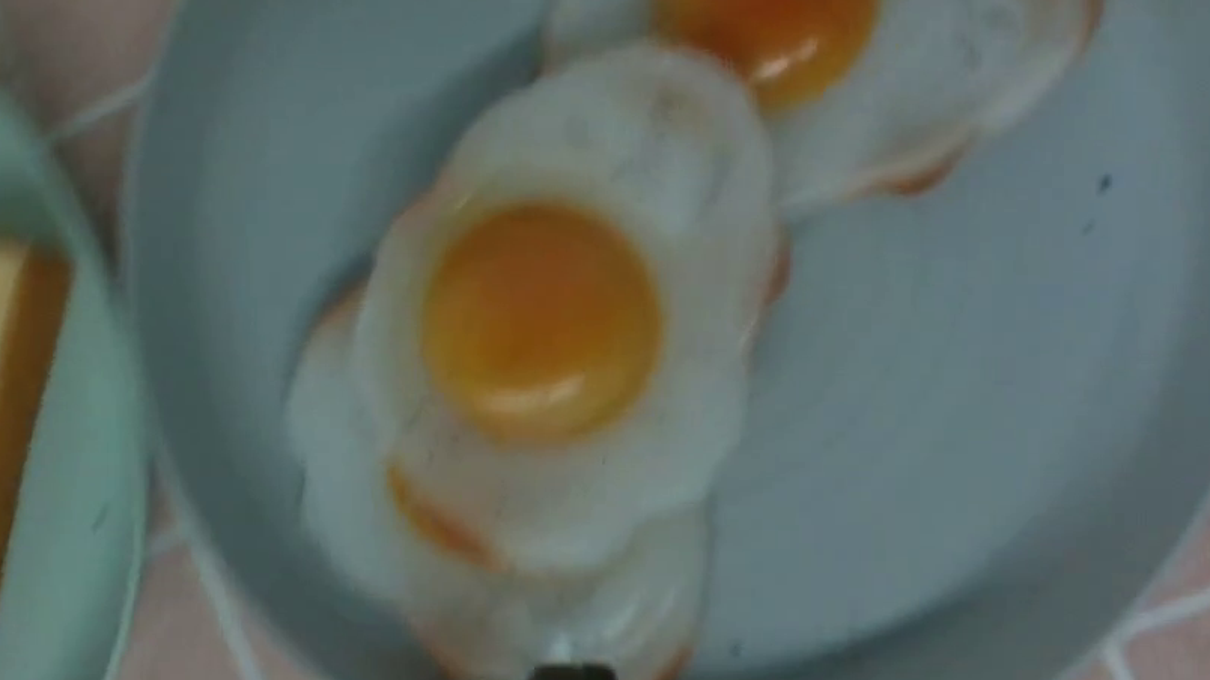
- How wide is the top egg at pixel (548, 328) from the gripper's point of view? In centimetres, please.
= 6.6
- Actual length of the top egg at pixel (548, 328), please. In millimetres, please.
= 94
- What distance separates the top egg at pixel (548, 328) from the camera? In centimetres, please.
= 22.7
